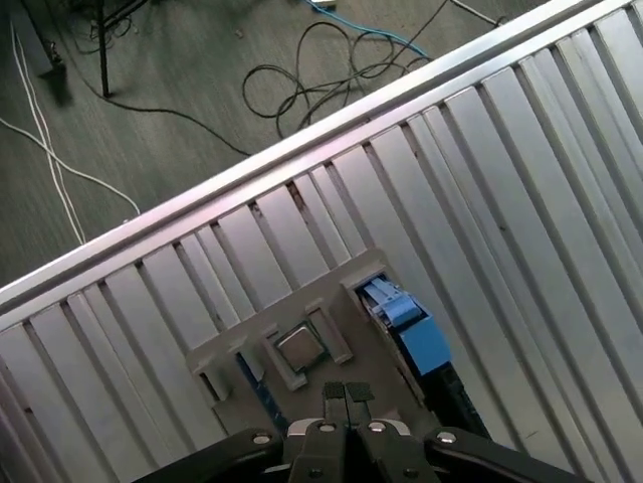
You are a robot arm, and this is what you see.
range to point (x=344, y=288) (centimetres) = 36.5
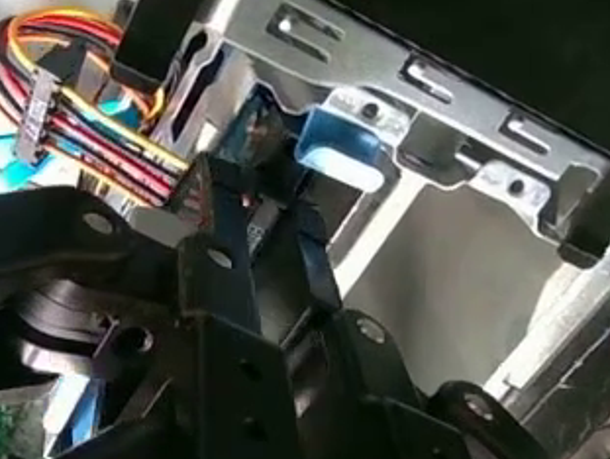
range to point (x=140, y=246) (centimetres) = 11.3
